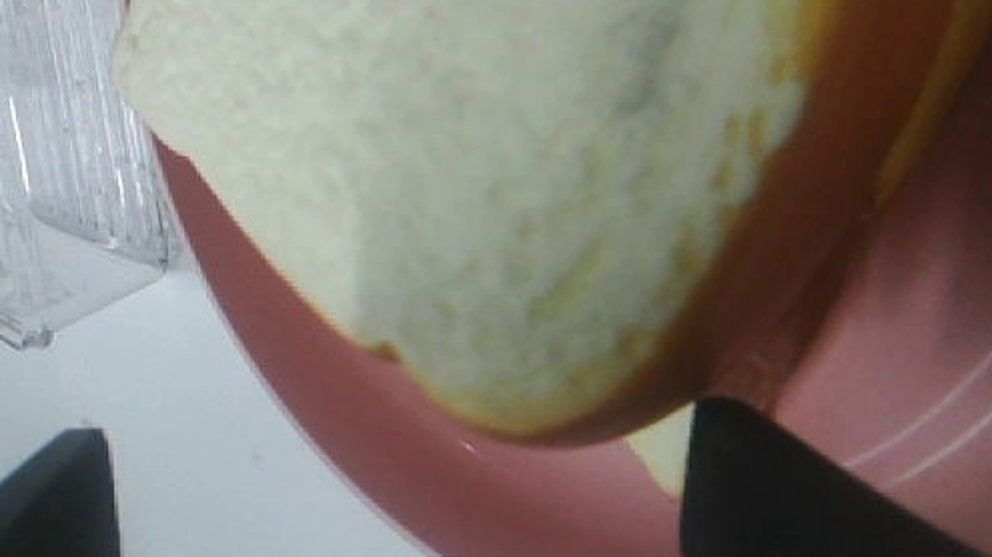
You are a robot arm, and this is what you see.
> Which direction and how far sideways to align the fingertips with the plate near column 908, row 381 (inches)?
3.1 in to the right
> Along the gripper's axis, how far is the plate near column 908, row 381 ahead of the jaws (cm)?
2.8 cm
